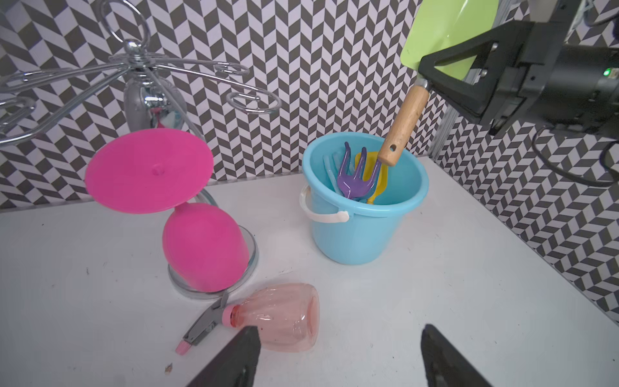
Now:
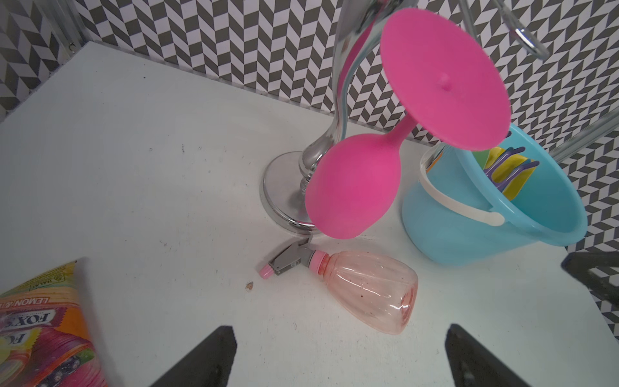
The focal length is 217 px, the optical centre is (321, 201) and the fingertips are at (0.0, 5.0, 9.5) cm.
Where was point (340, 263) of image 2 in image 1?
[248, 309]
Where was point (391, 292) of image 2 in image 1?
[292, 313]
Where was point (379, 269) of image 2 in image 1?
[279, 297]
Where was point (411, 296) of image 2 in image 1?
[309, 308]
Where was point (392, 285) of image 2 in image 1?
[291, 307]
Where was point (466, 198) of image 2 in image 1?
[328, 208]
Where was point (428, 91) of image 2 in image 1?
[142, 184]
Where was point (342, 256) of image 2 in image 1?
[248, 301]
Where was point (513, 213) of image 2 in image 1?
[351, 206]
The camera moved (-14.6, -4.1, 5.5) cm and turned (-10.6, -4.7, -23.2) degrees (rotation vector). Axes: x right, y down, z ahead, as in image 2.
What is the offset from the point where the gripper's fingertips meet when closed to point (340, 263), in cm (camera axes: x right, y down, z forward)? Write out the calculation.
In image 1: (248, 309)
Lens distortion: small
With the camera's turn undone = (248, 309) rotated by (10.6, 4.7, 23.2) degrees = (245, 231)
Disparity in x = 245 - 340 = -95 px
Pixels from centre = 245 - 321 = -76 px
Depth = (focal length * move right - pixels from centre * move ahead) / disparity = (217 * (-14.6) - (-76) * 5.5) / (-95) = (-3168.2 - (-418)) / (-95) = -2750.2 / (-95) = 28.9 cm
Right of the camera: about 2.5 cm
Down from the camera: about 7.7 cm
From the fingertips = (right, down, depth) - fingertips = (2.5, 7.7, 28.9) - (0.0, 5.0, 9.5) = (2.5, 2.7, 19.4) cm
Between the fingers? no
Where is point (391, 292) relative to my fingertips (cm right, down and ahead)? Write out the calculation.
In image 1: (292, 313)
Lens distortion: small
With the camera's turn undone = (292, 313) rotated by (10.6, 4.7, 23.2) degrees = (280, 251)
Disparity in x = 280 - 391 = -111 px
Pixels from centre = 280 - 321 = -41 px
Depth = (focal length * move right - pixels from centre * move ahead) / disparity = (217 * (-14.6) - (-41) * 5.5) / (-111) = (-3168.2 - (-225.5)) / (-111) = -2942.7 / (-111) = 26.5 cm
Right of the camera: about 8.5 cm
Down from the camera: about 10.3 cm
From the fingertips = (right, down, depth) - fingertips = (8.5, 10.3, 26.5) - (0.0, 5.0, 9.5) = (8.5, 5.3, 17.0) cm
Between the fingers? no
